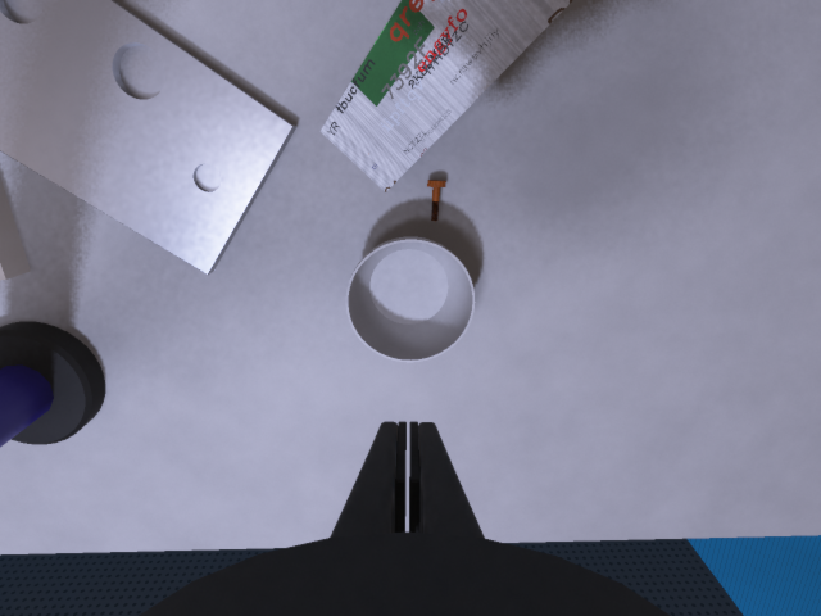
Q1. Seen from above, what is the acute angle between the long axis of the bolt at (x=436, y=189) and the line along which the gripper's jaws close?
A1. 88°

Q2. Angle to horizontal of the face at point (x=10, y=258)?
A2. 90°

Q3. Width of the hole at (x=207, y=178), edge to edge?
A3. 17 mm

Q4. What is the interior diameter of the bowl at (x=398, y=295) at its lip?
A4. 78 mm

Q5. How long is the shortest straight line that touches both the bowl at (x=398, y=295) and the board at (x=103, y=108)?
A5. 80 mm

